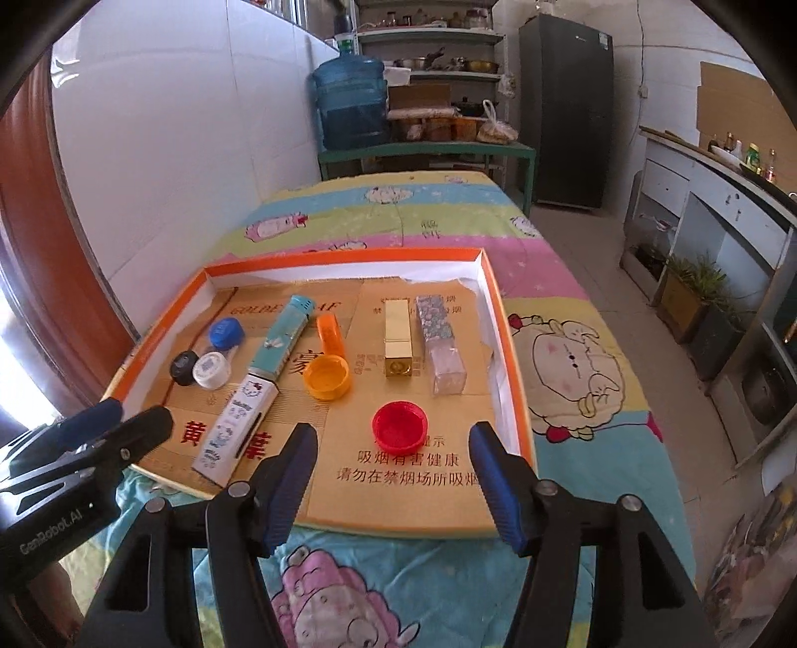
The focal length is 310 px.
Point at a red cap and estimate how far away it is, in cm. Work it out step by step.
Position in the image: (399, 423)
Endpoints: (372, 428), (427, 428)
Apparent size = 427 − 372 = 55 px
Actual size ≈ 3.0 cm
Distance from the camera = focal length × actual size / apparent size = 310 × 3.0 / 55 = 16.9 cm
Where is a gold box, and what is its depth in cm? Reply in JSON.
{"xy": [397, 309], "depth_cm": 22.4}
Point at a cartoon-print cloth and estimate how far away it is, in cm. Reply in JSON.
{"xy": [338, 590], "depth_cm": 11.2}
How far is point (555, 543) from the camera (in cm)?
5.3
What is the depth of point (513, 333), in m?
0.228
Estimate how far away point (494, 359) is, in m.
0.206
